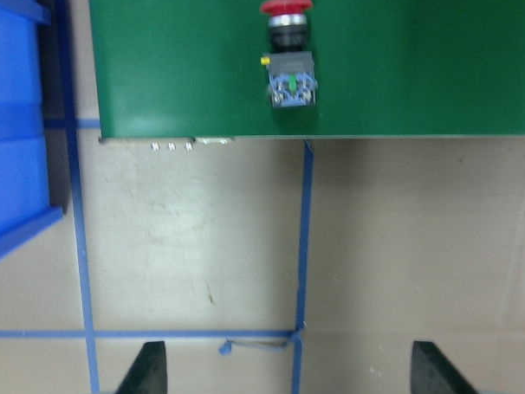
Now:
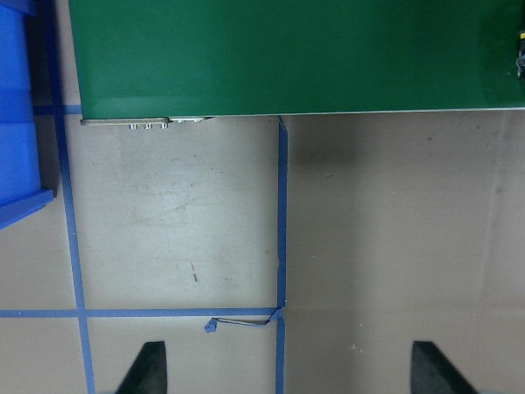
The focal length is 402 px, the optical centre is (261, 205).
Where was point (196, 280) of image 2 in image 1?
[211, 302]
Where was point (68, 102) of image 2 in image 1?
[81, 115]
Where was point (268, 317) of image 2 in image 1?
[285, 339]
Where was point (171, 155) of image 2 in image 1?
[190, 172]
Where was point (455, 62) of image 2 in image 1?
[499, 88]
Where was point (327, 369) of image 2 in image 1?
[343, 392]
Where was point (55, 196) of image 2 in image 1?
[64, 213]
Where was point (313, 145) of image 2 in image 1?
[339, 164]
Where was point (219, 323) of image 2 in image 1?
[234, 345]
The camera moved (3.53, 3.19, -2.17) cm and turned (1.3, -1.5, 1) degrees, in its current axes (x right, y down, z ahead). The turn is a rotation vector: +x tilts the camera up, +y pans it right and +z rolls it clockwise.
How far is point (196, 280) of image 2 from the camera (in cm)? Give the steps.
In image 1: (211, 302)
Lens distortion: small
Without the rotation = (211, 302) rotated by (-1.3, 1.5, -1) degrees = (223, 312)
Disparity in y = 312 - 280 = 32 px
Pixels from centre = 312 - 205 = 107 px
Depth = (focal length * move down - pixels from centre * move ahead) / disparity = (402 * 3.19 - 107 * (-2.17)) / 32 = (1282.38 - (-232.19)) / 32 = 1514.57 / 32 = 47.3 cm
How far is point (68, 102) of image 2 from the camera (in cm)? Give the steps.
In image 1: (81, 115)
Lens distortion: small
Without the rotation = (81, 115) rotated by (-1.3, 1.5, -1) degrees = (93, 128)
Disparity in y = 128 - 102 = 26 px
Pixels from centre = 128 - 205 = -77 px
Depth = (focal length * move down - pixels from centre * move ahead) / disparity = (402 * 3.19 - (-77) * (-2.17)) / 26 = (1282.38 - 167.09) / 26 = 1115.29 / 26 = 42.9 cm
